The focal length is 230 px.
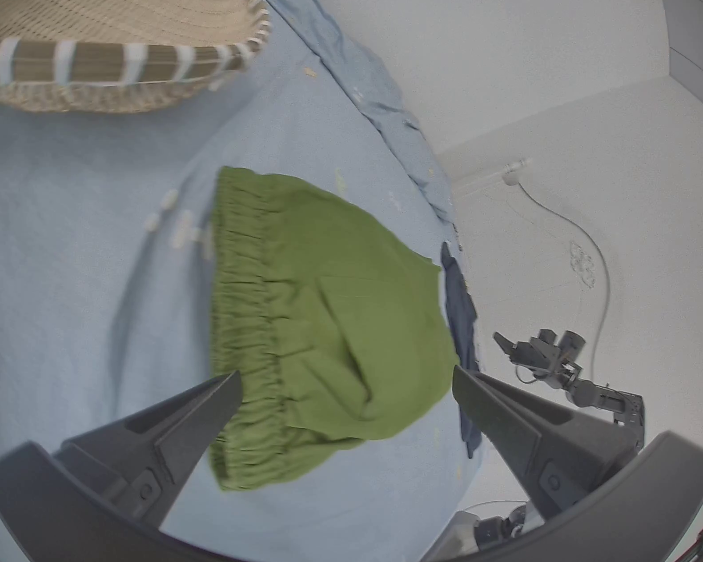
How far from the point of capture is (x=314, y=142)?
0.27m

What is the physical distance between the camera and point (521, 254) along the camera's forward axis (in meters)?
0.93

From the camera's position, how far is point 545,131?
3.453 feet

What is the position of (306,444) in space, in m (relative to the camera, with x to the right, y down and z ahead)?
(-0.024, 0.092, 0.113)

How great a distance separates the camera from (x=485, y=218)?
1.11 meters

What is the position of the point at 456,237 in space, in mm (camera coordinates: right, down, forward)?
(546, -220, 1115)

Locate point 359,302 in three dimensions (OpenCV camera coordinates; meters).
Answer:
(0.007, 0.019, 0.204)

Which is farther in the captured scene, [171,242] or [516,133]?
[516,133]

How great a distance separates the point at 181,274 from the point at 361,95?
1.857 ft

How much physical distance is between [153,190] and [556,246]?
128.2 centimetres

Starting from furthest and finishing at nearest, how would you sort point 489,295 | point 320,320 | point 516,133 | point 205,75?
point 516,133 > point 489,295 > point 320,320 > point 205,75

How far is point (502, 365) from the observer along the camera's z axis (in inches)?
32.80

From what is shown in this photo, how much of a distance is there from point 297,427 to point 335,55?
643 millimetres

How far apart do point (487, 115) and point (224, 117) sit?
1.90m

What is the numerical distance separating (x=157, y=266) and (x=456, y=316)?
2.246 feet

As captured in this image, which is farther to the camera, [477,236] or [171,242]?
[477,236]

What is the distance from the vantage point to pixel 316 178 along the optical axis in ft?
0.83

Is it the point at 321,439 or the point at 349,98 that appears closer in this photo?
the point at 321,439

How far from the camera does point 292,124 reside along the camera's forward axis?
0.773ft

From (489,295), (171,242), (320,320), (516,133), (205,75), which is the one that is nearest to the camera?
(205,75)

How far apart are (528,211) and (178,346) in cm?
136.7

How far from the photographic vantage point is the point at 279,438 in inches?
3.98

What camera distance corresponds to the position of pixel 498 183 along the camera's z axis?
1124mm
